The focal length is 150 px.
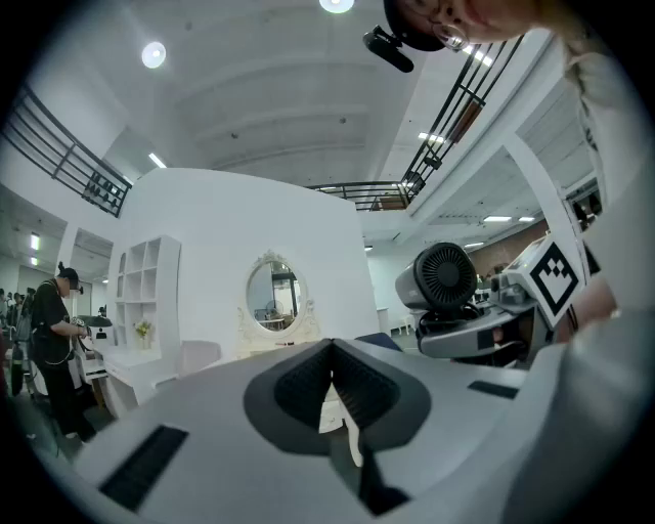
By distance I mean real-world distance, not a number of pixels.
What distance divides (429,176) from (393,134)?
164.4 cm

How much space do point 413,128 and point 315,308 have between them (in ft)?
15.888

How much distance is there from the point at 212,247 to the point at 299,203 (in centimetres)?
89.6

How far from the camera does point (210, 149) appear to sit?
9.972 feet

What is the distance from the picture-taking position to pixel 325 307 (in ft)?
3.705

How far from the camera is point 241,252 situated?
3.974 feet

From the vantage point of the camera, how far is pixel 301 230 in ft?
4.162

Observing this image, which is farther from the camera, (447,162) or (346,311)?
(447,162)

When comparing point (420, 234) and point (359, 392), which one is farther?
point (420, 234)

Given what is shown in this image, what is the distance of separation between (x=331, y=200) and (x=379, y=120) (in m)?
3.480

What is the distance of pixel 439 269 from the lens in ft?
0.589

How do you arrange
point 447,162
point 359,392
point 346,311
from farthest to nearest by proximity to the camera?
point 447,162
point 346,311
point 359,392

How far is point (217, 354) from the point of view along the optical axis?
1009 millimetres

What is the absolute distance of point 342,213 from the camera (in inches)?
52.89

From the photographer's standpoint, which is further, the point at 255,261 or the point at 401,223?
the point at 401,223

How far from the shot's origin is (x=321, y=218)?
1.312 m

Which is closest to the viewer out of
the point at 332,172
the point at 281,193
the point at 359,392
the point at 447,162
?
the point at 359,392

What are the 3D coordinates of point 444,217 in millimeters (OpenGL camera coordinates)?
(2733, 1032, -3083)

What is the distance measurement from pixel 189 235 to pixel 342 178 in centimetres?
492.3

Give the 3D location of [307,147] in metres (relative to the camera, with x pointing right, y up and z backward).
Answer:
(-0.582, 3.131, -3.695)

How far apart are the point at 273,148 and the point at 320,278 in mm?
4274

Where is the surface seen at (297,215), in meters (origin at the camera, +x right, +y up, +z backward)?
(-0.273, 0.400, -1.305)

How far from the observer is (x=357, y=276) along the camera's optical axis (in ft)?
3.975
